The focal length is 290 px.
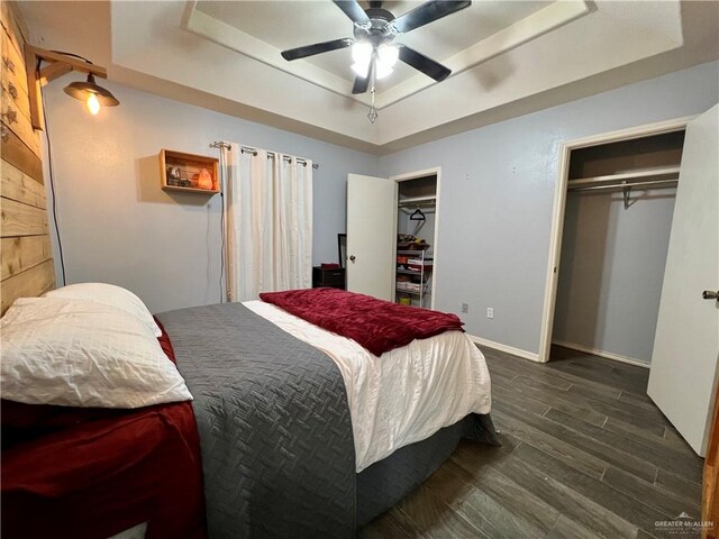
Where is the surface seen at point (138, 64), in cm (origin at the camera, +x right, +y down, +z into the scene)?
(-164, -152, 218)

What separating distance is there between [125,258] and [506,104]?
364 cm

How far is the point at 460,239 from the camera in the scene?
3.44 metres

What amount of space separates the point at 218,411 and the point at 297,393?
0.25 m

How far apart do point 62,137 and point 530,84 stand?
12.2ft

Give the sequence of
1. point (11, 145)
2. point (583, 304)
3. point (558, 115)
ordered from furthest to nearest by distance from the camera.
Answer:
point (583, 304) → point (558, 115) → point (11, 145)

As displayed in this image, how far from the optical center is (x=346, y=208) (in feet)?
12.7

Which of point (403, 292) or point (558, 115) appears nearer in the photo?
point (558, 115)

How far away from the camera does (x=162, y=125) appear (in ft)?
8.63

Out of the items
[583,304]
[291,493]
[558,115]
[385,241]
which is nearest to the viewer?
[291,493]

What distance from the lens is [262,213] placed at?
3.09 meters

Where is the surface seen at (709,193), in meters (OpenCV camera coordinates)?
(2.05, -0.44, 1.72)

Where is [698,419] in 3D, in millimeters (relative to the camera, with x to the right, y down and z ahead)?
(1894, 838, 1641)

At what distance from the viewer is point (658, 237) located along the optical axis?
2691mm

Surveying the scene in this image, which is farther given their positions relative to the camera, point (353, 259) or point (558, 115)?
point (353, 259)

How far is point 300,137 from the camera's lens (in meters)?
3.46

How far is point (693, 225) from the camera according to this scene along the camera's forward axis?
1839 millimetres

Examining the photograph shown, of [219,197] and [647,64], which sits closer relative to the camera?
[647,64]

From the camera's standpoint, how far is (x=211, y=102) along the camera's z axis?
271cm

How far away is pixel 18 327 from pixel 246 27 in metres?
2.54

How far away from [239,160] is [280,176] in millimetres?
433

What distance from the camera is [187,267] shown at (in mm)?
2855

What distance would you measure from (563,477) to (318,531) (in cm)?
125
